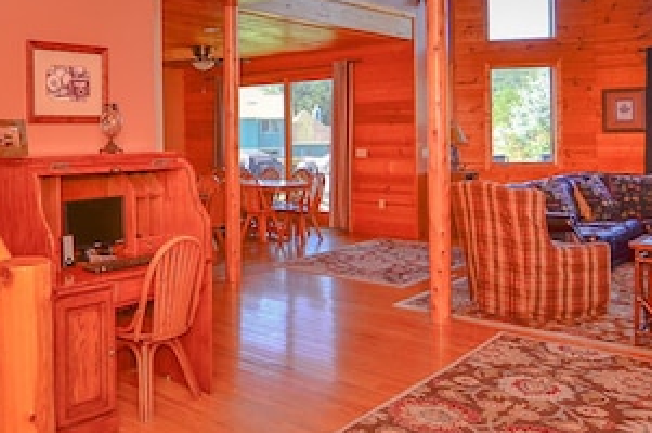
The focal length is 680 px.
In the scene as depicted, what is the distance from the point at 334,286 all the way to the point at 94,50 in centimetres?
336

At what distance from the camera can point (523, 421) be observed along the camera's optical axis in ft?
11.6

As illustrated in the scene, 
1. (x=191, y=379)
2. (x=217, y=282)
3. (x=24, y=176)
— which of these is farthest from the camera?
(x=217, y=282)

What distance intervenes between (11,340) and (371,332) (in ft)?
11.5

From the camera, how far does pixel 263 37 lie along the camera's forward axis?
8.39 meters

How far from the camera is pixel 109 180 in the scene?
3651mm

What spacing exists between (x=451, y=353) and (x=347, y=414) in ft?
3.99

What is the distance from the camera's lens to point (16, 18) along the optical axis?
318 centimetres

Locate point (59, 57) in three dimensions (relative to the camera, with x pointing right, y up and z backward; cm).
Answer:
(-143, 85, -340)

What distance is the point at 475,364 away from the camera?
14.1 feet

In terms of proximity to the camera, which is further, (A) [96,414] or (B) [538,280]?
(B) [538,280]

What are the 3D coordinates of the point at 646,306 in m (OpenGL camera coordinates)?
(1.99, -0.54, -5.02)

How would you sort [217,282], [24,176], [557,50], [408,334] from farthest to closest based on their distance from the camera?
[557,50], [217,282], [408,334], [24,176]

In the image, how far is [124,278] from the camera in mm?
3210

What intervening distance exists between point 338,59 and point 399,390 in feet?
21.7

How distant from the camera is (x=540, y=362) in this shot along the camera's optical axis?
441 cm

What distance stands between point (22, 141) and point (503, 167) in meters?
8.16

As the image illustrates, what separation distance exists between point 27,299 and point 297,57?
9087 millimetres

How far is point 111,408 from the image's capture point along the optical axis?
306 cm

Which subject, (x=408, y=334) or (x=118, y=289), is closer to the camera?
(x=118, y=289)

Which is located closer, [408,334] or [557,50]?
[408,334]

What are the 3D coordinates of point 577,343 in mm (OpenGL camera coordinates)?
(1503, -757, -4808)

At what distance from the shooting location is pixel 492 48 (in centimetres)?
1030
